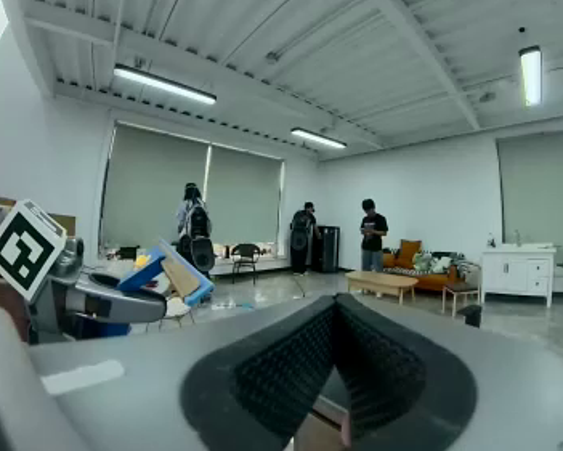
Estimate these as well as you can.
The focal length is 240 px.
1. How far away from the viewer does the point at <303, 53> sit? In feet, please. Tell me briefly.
Maybe 6.9 ft.
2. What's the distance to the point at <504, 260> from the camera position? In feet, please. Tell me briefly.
The point at <504, 260> sits about 8.1 ft away.
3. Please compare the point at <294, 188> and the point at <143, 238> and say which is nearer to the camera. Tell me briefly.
The point at <143, 238>, it seems.
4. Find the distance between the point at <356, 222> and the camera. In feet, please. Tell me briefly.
I'd estimate 16.8 ft.
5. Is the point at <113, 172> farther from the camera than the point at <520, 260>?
Yes.
